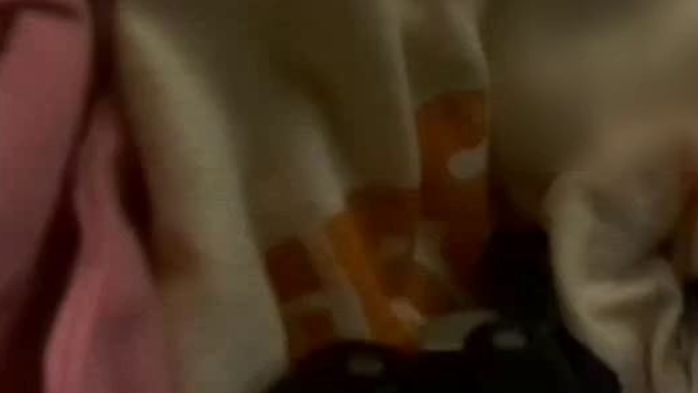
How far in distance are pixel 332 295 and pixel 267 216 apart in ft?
0.04

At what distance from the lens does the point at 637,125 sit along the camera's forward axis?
137 mm

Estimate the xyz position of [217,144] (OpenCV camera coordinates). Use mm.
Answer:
(-14, -6, 110)

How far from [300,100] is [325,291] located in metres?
0.02

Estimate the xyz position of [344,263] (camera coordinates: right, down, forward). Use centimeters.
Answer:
(0.0, 0.8, 12.1)

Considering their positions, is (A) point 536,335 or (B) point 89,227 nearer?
(B) point 89,227

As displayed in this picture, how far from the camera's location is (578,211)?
136 mm

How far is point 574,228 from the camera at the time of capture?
136mm

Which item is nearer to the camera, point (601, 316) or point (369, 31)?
point (369, 31)

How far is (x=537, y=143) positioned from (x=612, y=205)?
1.4cm

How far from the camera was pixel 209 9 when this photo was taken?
0.11 metres

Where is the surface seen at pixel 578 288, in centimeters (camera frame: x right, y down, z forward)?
(3.2, 1.3, 13.6)

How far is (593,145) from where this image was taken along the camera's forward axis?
13.7cm

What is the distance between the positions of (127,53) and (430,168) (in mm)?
46

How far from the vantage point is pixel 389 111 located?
0.12 meters

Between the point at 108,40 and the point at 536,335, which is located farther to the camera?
the point at 536,335

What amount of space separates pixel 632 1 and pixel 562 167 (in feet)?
0.09

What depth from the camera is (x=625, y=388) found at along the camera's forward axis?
0.14m

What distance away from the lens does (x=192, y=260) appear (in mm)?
109

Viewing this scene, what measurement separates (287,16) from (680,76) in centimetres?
6.1

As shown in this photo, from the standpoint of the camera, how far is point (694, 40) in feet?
0.45
